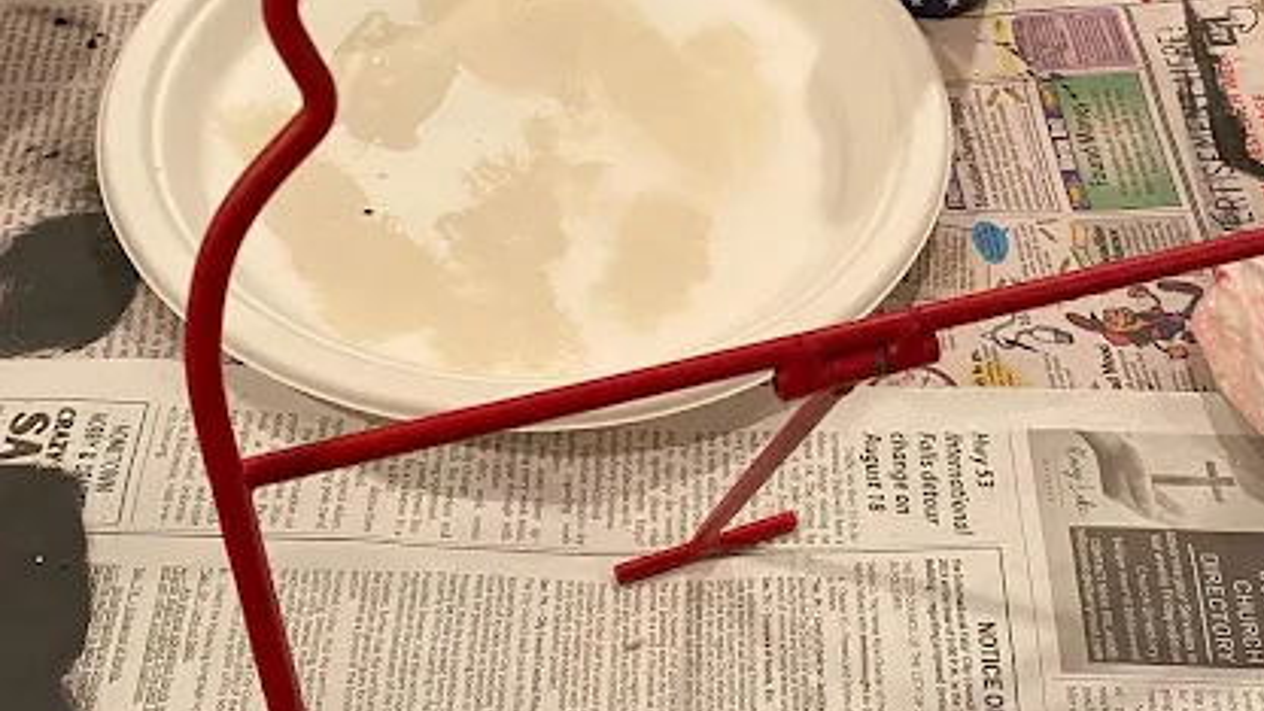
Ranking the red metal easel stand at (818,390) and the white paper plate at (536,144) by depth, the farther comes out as the white paper plate.
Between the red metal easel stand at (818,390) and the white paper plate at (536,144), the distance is 26.7 cm.
